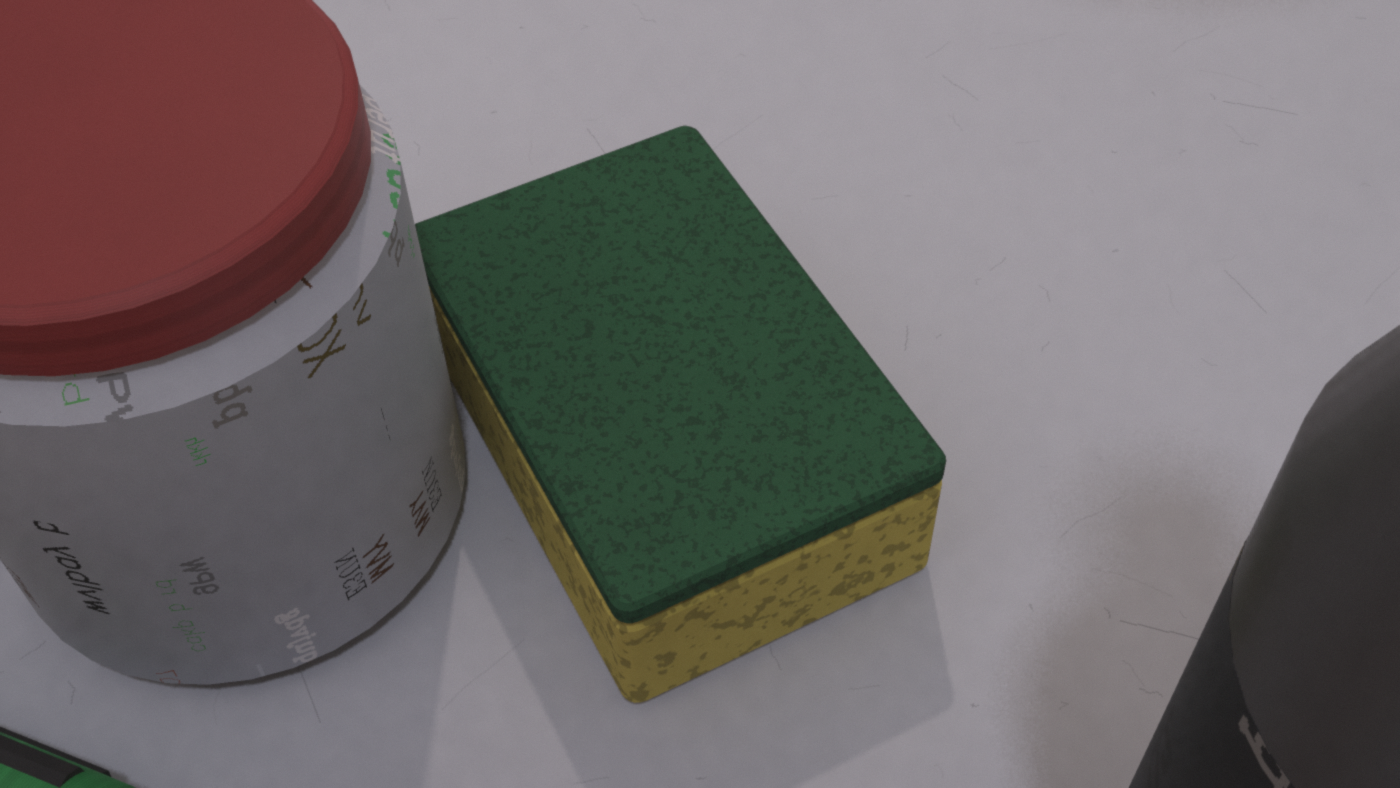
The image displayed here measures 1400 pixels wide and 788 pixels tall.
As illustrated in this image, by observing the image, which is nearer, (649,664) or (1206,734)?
(1206,734)

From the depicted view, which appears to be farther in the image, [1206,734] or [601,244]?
[601,244]

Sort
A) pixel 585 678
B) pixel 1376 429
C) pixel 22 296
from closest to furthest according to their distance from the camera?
pixel 1376 429
pixel 22 296
pixel 585 678

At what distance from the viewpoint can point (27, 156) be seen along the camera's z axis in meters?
0.23

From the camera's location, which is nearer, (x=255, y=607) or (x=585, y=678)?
(x=255, y=607)

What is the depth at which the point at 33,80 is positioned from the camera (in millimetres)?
243

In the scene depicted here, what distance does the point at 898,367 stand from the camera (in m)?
0.34

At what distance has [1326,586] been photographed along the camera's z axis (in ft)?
0.47

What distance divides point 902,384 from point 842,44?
0.363ft

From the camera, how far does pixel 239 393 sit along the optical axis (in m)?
0.23

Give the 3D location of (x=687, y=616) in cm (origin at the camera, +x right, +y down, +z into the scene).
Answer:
(-0.2, 3.8, 27.4)

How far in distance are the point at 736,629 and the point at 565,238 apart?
85mm

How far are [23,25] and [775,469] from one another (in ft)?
0.47

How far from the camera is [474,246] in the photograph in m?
0.31

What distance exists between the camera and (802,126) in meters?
0.39

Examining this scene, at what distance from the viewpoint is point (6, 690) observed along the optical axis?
296mm

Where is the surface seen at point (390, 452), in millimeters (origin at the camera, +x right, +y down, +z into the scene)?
(-53, 10, 272)

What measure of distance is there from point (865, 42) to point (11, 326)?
24.7 cm

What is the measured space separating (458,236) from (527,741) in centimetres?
10.0

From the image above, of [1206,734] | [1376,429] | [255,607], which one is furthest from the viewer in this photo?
[255,607]

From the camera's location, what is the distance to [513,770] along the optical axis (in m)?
0.28

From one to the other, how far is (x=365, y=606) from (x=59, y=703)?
0.198 feet

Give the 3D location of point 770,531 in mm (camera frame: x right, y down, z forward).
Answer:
(12, 24, 272)
